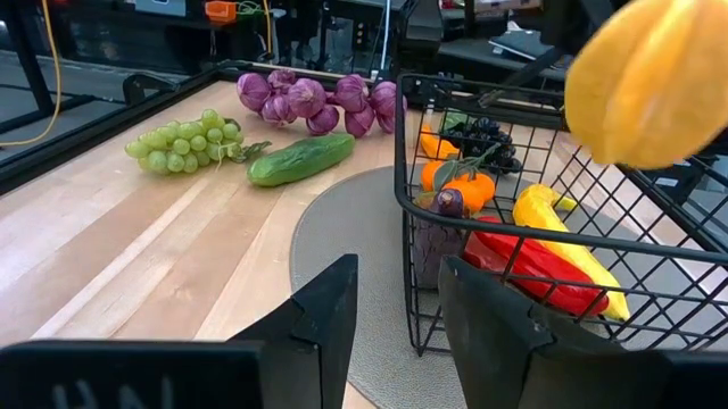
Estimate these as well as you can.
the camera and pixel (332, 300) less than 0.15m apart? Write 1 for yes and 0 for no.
1
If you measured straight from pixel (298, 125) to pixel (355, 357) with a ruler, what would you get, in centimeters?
42cm
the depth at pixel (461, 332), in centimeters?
9cm
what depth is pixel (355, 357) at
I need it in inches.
10in
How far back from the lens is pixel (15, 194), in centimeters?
36cm
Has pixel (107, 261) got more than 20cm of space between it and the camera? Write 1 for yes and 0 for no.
1
